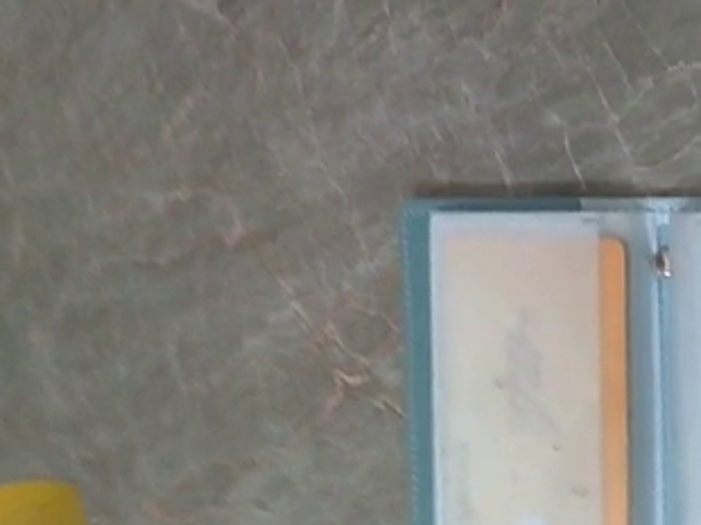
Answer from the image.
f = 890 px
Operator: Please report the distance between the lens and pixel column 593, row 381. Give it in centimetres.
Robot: around 20.9 centimetres
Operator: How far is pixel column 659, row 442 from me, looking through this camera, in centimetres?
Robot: around 19.9 centimetres
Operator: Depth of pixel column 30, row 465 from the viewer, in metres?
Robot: around 0.434 metres
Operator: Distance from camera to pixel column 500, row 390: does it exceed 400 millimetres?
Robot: no
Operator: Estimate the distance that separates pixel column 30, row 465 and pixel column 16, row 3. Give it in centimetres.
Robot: around 20.9 centimetres
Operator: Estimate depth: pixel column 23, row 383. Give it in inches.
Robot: around 17.1 inches
